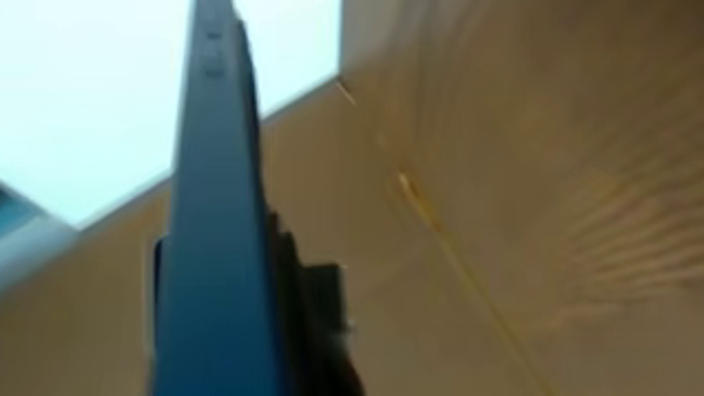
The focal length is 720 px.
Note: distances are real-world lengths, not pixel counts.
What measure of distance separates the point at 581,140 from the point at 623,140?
0.127 feet

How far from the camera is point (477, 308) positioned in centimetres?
78.9

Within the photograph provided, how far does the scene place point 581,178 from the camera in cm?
45.6

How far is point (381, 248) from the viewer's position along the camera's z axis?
80.5cm

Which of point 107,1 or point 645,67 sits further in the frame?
point 107,1

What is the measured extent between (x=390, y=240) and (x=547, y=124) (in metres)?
0.367

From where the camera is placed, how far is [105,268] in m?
0.773

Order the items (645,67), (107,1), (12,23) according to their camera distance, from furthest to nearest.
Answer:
(107,1), (12,23), (645,67)

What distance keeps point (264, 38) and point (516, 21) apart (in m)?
0.291

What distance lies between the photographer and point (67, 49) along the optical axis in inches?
19.60

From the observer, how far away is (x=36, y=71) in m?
0.500

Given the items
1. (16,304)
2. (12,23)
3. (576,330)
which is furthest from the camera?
(16,304)

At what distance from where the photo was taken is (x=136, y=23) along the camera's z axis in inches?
20.51

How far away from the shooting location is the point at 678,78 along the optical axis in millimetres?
333

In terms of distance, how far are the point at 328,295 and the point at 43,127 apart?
1.441 ft

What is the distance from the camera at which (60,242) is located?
774 mm

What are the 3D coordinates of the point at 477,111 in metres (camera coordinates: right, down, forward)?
(0.089, -0.061, 0.547)

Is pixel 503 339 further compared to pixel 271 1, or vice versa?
pixel 503 339

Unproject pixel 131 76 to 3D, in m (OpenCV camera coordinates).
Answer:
(-0.180, -0.099, 0.582)

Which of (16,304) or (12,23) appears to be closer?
(12,23)

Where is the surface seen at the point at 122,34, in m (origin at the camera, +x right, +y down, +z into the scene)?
(-0.168, -0.119, 0.522)

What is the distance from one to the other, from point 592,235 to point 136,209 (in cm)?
50.1

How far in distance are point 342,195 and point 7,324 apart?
1.312 ft
